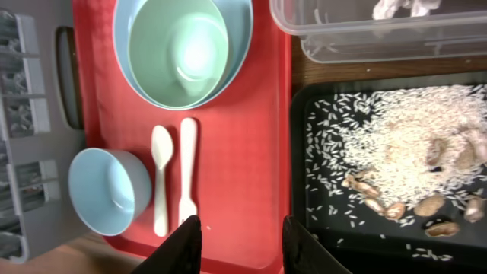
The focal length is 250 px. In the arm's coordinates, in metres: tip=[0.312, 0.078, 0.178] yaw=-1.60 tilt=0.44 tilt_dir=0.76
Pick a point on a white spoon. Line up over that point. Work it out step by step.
White spoon: at (163, 147)
Where the gripper would land: (292, 154)
Gap right in the picture ≈ -0.170 m
Gap up in the picture ≈ -0.007 m, ignoring height (the point only appears above the landing spot because of the viewpoint)
Picture right, in the arm's axes = (cos(yaw), sin(yaw)) = (cos(-1.60), sin(-1.60)) = (-0.029, -1.000)
Picture up, in the arm's axes = (-sin(yaw), cos(yaw)) = (1.000, -0.029)
Move = gap right × picture right + gap up × picture up = -0.170 × (-0.029, -1.000) + (-0.007) × (1.000, -0.029) = (-0.002, 0.170) m
Target = tip + move = (0.312, 0.078) + (-0.002, 0.170) = (0.310, 0.248) m
Distance to move = √((-0.002)² + 0.170²) = 0.170 m
Lined up already (within 0.02 m)? 0.170 ≥ 0.02, so no
